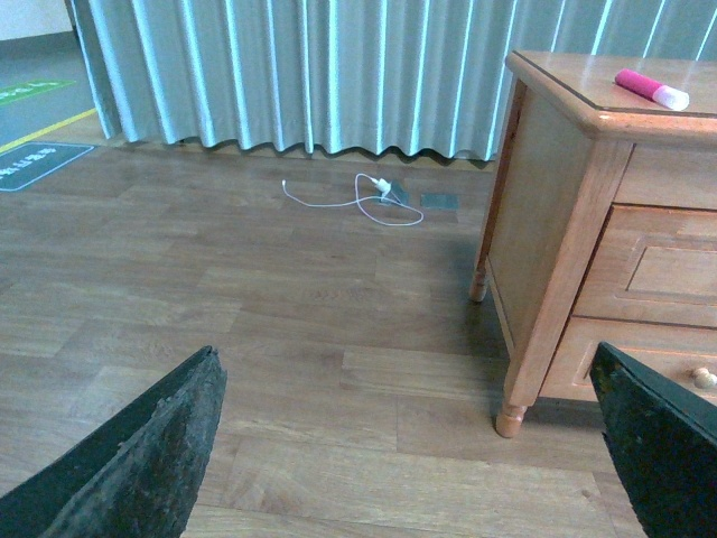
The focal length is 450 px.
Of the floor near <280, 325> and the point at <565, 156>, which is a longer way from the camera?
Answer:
The floor near <280, 325>
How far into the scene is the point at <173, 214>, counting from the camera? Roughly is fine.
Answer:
126 cm
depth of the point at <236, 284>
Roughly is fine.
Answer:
101 cm
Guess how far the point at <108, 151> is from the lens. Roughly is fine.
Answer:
162 cm
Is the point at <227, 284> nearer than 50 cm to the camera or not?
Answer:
No
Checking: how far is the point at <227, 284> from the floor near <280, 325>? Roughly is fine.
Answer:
19 cm
